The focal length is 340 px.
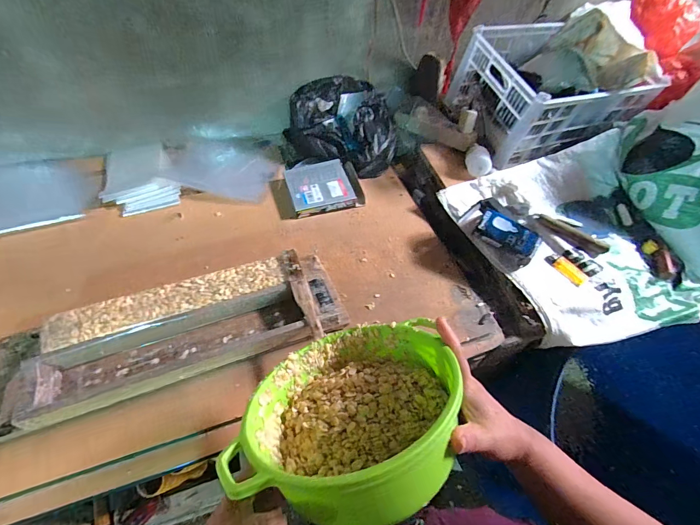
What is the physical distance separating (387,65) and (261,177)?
0.426m

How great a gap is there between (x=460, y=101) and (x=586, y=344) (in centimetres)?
66.0

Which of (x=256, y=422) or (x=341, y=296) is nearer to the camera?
(x=256, y=422)

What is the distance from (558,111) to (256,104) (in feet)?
2.266

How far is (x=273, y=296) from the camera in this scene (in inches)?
22.24

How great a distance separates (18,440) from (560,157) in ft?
3.742

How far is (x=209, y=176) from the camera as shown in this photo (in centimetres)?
80.6

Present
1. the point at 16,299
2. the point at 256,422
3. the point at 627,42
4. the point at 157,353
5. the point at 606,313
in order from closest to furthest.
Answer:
the point at 256,422
the point at 157,353
the point at 16,299
the point at 606,313
the point at 627,42

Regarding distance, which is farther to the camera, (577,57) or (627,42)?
(577,57)

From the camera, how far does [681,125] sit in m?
0.699

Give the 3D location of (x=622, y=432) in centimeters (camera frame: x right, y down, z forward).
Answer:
(86.7, 54.2, 107.7)

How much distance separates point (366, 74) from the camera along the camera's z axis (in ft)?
2.857

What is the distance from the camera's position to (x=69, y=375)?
48.2cm

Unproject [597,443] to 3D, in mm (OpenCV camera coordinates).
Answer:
(850, 621, 1161)

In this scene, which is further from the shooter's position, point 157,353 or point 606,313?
point 606,313

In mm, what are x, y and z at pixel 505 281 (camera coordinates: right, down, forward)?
(301, 37, 655)

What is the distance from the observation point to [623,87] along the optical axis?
0.757 m

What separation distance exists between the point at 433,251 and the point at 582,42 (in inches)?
25.08

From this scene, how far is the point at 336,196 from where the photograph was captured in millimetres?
760

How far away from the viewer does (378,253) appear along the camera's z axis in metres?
0.702

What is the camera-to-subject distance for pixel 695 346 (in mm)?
821

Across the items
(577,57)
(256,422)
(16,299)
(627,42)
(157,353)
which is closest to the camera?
(256,422)

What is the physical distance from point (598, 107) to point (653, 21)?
30.5cm
